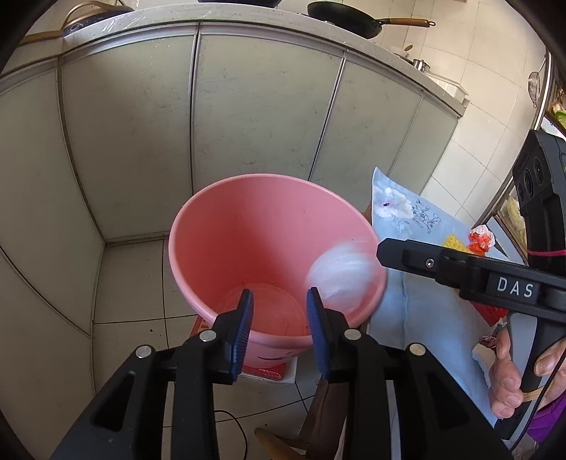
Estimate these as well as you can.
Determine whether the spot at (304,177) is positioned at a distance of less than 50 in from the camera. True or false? True
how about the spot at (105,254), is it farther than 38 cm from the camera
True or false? True
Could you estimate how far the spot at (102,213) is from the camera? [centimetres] It's about 54.2 cm away.
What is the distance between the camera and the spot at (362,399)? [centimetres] Approximately 4.7 cm.
